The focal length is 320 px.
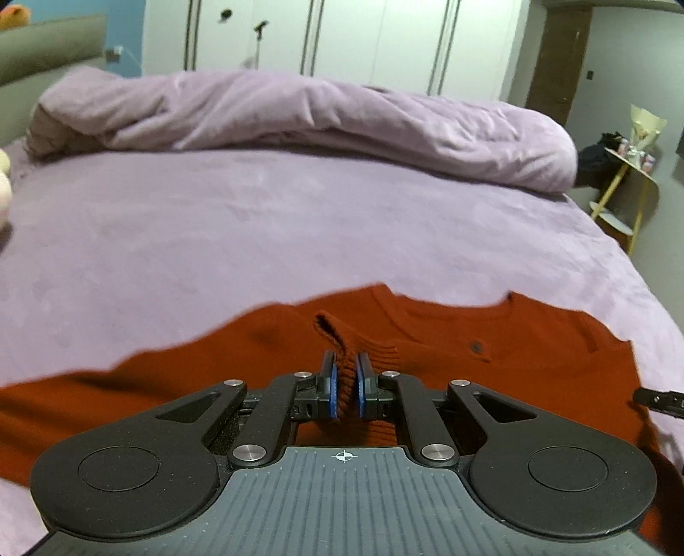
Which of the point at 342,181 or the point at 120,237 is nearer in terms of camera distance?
the point at 120,237

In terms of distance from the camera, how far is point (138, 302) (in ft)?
0.926

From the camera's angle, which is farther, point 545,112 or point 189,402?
point 545,112

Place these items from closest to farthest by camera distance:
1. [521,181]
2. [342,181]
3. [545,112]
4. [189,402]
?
[189,402] < [342,181] < [521,181] < [545,112]

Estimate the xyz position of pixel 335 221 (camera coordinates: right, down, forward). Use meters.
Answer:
(-0.010, -0.089, 0.455)

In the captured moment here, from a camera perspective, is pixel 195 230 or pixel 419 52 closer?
pixel 195 230

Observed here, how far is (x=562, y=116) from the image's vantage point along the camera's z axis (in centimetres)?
223.5

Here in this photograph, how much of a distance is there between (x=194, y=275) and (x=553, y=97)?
3641 mm

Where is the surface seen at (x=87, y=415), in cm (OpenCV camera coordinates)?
(-19.5, 10.1, 16.8)

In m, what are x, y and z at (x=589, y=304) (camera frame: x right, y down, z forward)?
(0.379, 0.033, 0.380)

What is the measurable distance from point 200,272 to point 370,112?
51.6 cm

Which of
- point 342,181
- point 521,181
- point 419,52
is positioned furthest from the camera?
point 419,52

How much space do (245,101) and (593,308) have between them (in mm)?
791

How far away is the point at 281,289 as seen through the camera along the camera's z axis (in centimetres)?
33.0

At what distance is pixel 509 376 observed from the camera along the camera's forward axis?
239 millimetres

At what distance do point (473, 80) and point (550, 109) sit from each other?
163.7cm

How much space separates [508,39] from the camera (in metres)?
1.371

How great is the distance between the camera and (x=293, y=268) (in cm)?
35.9

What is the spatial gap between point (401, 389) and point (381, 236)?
357 millimetres

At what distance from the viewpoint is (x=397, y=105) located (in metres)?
0.643

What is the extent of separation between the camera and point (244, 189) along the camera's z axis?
50.2cm

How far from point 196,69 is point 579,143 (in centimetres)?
310.1

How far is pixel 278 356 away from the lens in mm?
261
